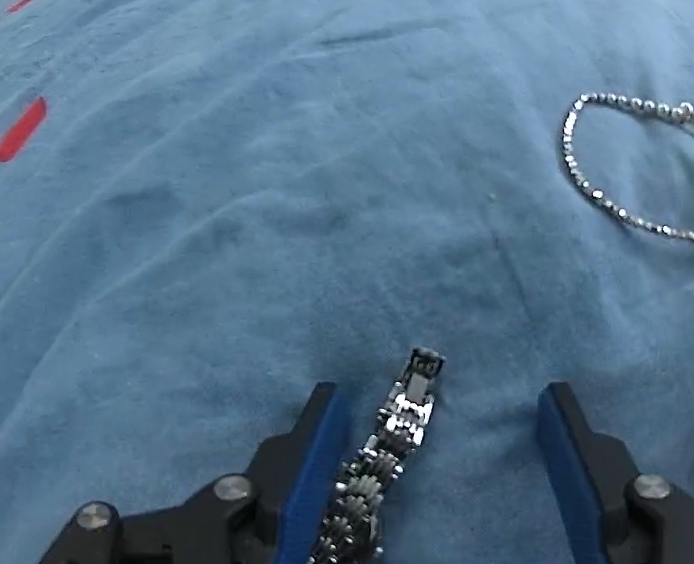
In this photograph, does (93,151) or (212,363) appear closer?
(212,363)

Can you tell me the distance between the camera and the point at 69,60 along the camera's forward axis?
256 mm

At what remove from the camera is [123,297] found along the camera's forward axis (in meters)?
0.144

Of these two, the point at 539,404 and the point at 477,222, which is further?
the point at 477,222

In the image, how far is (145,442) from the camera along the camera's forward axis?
11.9 cm

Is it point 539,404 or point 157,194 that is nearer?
point 539,404

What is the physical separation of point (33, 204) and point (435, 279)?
0.553 feet

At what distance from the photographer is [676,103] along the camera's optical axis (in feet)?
0.536

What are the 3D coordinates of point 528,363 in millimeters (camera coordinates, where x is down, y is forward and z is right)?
(21, 117, 45)

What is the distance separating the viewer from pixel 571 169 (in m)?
0.146

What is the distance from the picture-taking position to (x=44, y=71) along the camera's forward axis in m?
0.256

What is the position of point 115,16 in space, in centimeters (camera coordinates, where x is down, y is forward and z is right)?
(-18.1, 28.3, -17.4)

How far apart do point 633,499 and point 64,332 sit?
159 mm

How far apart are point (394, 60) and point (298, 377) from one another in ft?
0.457

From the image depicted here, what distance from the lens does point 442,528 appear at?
3.95 inches

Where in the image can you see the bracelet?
(382,468)

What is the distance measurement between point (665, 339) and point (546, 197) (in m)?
0.058

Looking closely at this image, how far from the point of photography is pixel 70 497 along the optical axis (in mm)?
113
